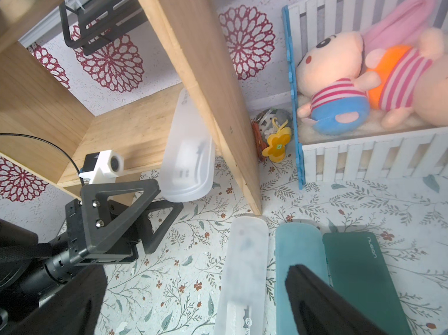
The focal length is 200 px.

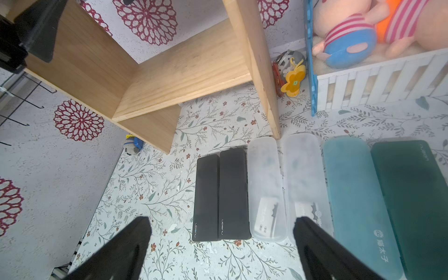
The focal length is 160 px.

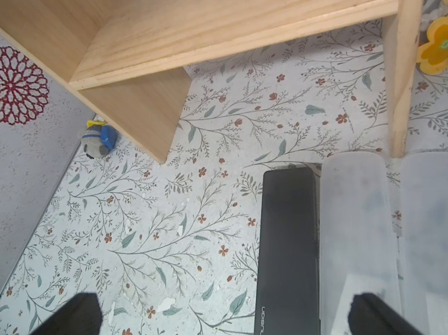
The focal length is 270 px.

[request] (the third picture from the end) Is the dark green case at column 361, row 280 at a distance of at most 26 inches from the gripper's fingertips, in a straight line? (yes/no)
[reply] Yes
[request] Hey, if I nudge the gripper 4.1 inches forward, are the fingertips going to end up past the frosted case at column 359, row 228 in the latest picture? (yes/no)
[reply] No
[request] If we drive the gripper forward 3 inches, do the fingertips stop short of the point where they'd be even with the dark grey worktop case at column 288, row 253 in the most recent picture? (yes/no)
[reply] Yes
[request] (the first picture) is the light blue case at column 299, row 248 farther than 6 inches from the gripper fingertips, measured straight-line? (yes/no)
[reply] Yes
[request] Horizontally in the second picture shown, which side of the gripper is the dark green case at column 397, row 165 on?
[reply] Right
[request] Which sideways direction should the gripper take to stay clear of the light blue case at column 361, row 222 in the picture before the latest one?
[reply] Left
